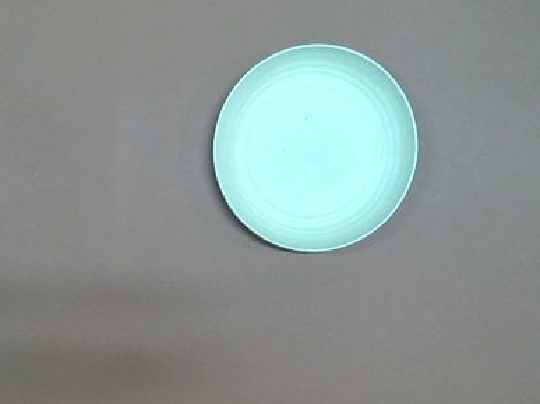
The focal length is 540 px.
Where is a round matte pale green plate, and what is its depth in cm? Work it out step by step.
Location: (316, 130)
Opposite edges: (315, 45), (315, 251)
Apparent size = 251 - 45 = 206 px
True size ≈ 22.3 cm
Depth = focal length * true size / apparent size = 540 * 22.3 / 206 = 58.5 cm
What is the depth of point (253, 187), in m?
0.612
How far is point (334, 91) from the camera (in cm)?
59.7
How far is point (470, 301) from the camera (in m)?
0.627
